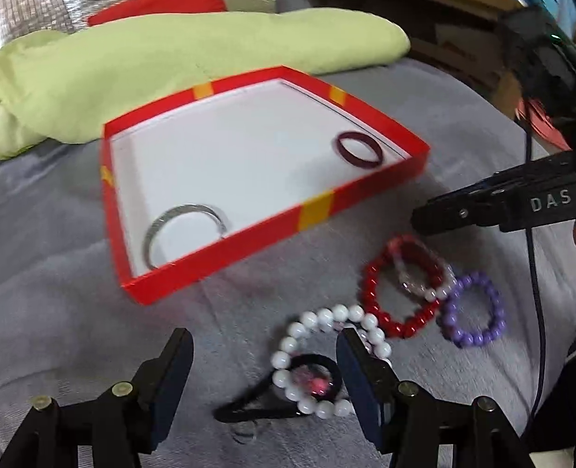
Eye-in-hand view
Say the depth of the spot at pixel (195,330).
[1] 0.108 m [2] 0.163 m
[2] 0.163 m
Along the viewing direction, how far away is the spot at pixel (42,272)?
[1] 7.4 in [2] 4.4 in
[1] 7.4 in
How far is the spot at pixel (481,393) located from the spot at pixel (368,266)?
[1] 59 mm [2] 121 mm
[2] 121 mm
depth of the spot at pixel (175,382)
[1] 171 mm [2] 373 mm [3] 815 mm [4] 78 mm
[4] 78 mm
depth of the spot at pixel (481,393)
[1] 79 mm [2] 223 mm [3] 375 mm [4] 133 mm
[4] 133 mm
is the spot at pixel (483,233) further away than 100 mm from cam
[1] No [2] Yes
[2] Yes
